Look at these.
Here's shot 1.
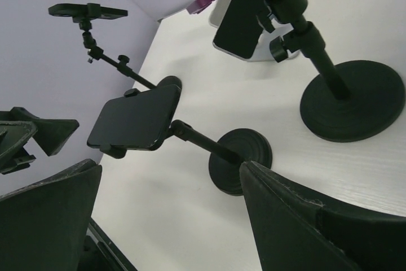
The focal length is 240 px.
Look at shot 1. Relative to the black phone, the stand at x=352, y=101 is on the right in the image.
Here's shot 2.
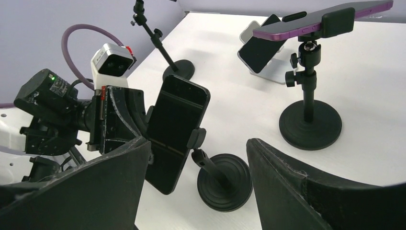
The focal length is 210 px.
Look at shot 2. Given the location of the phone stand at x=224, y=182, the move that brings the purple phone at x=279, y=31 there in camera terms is 1.7 inches to the left, 8.6 inches down and 6.2 inches forward.
